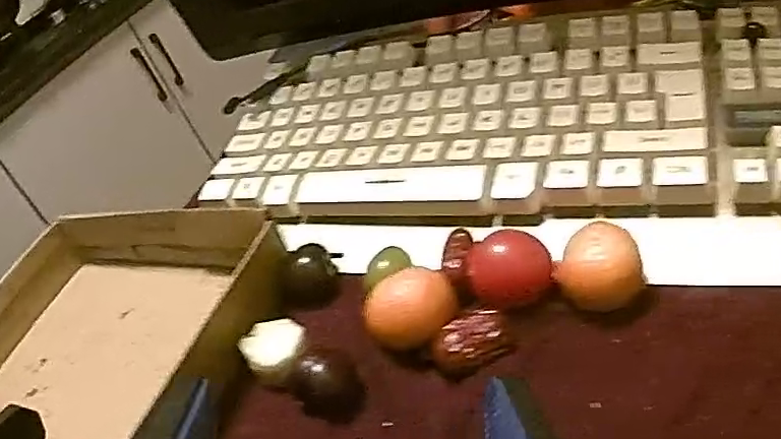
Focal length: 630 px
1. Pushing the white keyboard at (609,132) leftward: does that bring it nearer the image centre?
yes
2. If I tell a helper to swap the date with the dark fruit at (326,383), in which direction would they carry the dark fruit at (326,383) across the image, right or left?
right
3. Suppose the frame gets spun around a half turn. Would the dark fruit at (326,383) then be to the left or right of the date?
right
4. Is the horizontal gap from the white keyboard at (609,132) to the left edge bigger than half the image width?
yes
